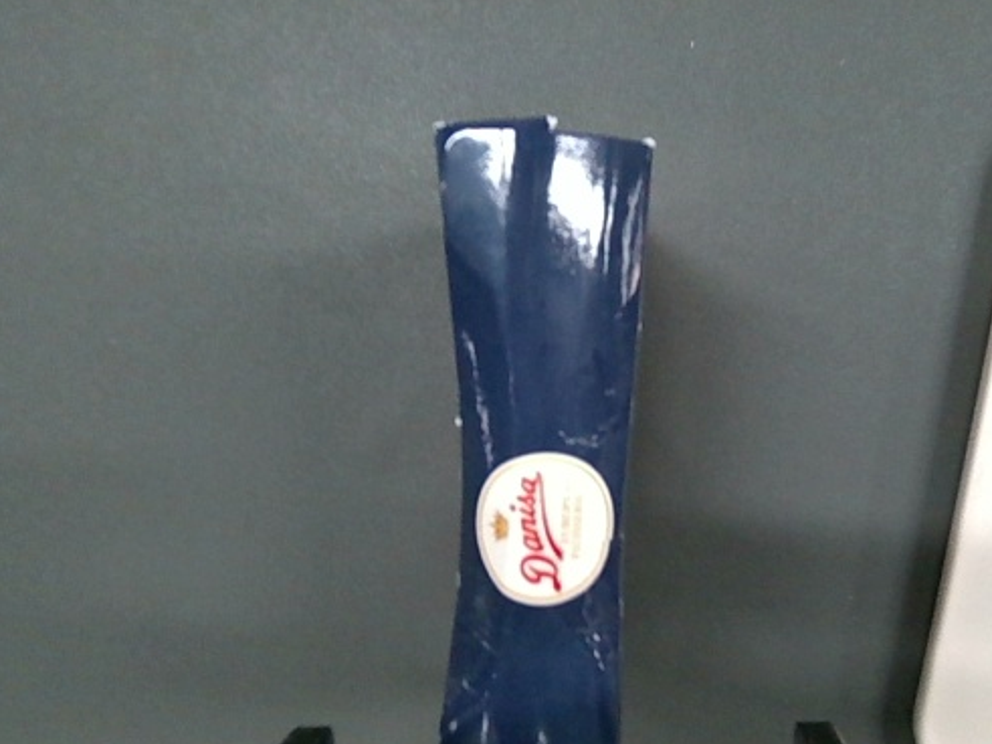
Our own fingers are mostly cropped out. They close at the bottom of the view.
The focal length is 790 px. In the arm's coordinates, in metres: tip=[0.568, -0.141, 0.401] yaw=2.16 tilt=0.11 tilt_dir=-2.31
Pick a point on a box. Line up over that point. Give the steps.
Box: at (544, 486)
Spot straight below the gripper: (557, 724)
Gap right in the image ≈ 0.000 m
Gap up in the image ≈ 0.052 m
Image right, in the arm's axes = (cos(yaw), sin(yaw)) = (cos(2.16), sin(2.16)) = (-0.556, 0.831)
Image up, in the arm's axes = (-sin(yaw), cos(yaw)) = (-0.831, -0.556)
Move = gap right × image right + gap up × image up = 0.000 × (-0.556, 0.831) + 0.052 × (-0.831, -0.556) = (-0.043, -0.029) m
Target = tip + move = (0.568, -0.141) + (-0.043, -0.029) = (0.525, -0.170) m
Distance to move = √((-0.043)² + (-0.029)²) = 0.052 m
Lined up before the move (within 0.02 m)? 0.052 ≥ 0.02, so no
